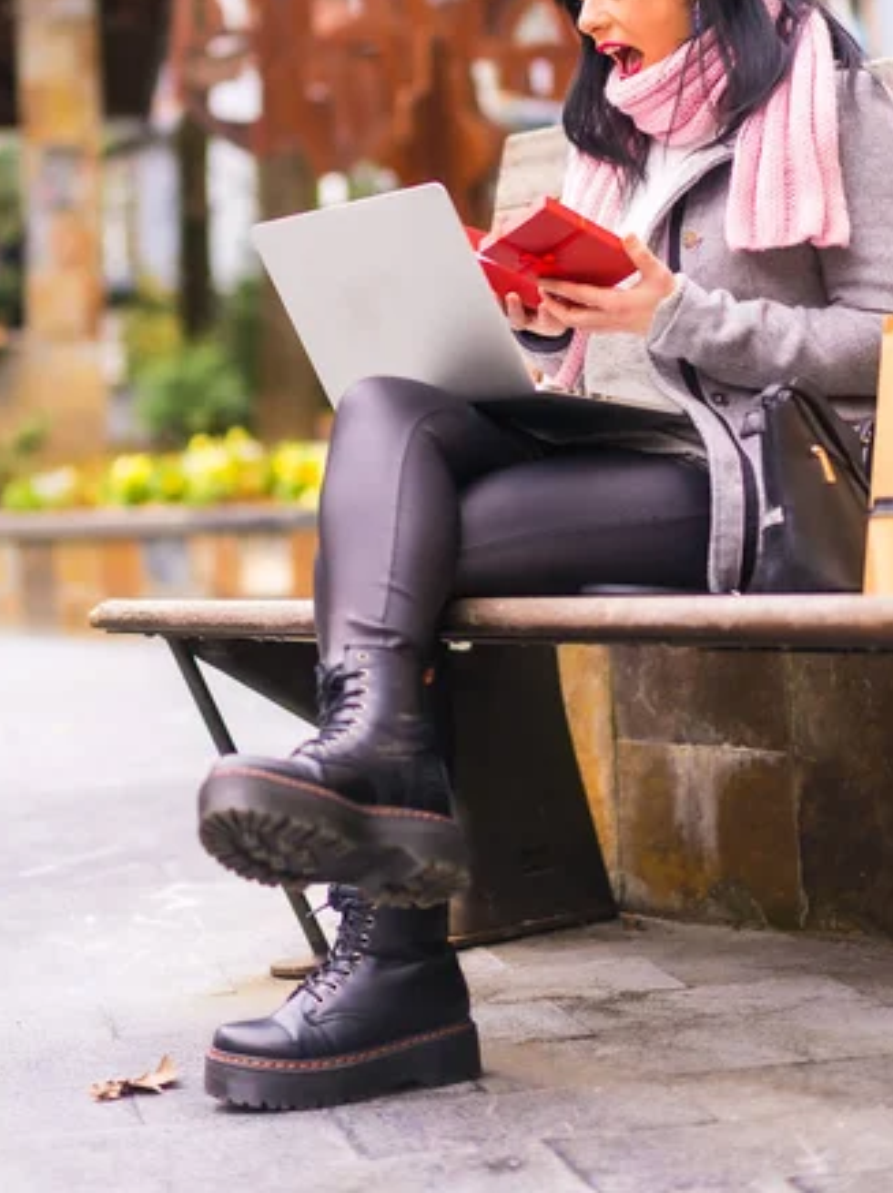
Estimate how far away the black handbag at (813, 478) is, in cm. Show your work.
Endpoints: (808, 389), (803, 594)
Actual span ≈ 23.9 cm
Span in the image = √((808 − 803)² + (594 − 389)²) = 205 px
Focal length ≈ 2310 px
Distance = focal length × actual span / span in the image = 2310 × 23.9 / 205 = 269.3 cm
